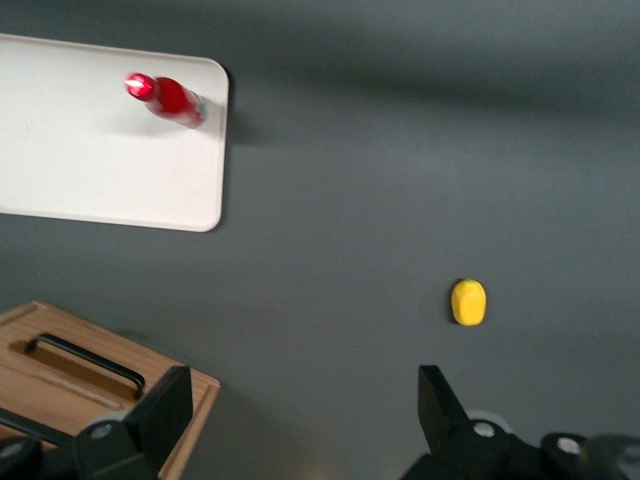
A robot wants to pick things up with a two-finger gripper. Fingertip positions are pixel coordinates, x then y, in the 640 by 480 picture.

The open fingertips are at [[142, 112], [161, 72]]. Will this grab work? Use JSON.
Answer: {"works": true}

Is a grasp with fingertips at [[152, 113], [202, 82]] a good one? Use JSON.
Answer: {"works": false, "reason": "slips"}

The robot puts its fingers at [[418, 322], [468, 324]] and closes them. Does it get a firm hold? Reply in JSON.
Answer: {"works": false, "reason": "slips"}

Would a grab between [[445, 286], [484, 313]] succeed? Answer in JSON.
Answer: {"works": true}

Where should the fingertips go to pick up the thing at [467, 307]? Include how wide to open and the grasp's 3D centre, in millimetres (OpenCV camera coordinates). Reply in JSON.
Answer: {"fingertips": [[439, 300], [490, 295]], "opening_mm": 90, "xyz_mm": [240, 99, 660]}

